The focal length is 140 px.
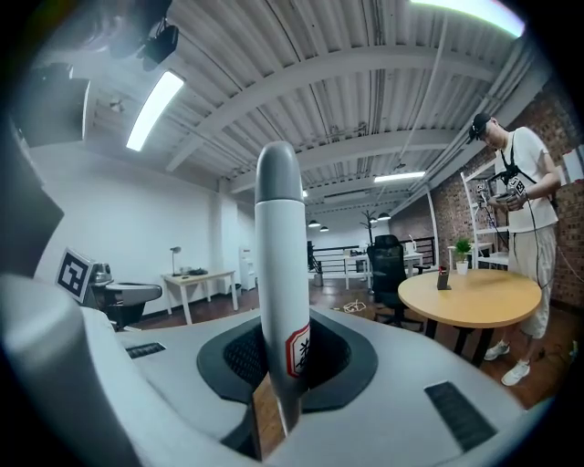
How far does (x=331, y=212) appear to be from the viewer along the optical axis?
6.748m

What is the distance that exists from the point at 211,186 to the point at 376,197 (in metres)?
6.563

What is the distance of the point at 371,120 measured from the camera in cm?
206.3

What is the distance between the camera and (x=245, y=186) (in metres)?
3.773

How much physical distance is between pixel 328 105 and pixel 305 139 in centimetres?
92.4

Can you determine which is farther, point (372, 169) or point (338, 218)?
point (338, 218)

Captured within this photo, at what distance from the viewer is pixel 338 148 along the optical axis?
272.2cm

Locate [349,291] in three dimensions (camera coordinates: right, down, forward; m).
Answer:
(1.569, 1.620, 3.430)

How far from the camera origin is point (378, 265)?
181.5 centimetres

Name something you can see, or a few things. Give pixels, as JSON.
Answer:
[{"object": "white round-topped handle", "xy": [279, 264]}, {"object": "person", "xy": [519, 210]}]

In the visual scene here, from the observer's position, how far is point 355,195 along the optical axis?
522.3cm

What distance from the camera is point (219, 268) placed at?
11.736 feet

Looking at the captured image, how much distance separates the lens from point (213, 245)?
3.713 metres

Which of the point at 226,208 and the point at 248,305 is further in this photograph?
the point at 226,208

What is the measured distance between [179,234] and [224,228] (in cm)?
124.6

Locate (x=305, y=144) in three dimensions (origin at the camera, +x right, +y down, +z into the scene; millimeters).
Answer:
(297, -1992, 2839)

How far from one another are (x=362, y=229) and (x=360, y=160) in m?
3.485

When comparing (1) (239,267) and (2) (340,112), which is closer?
(2) (340,112)
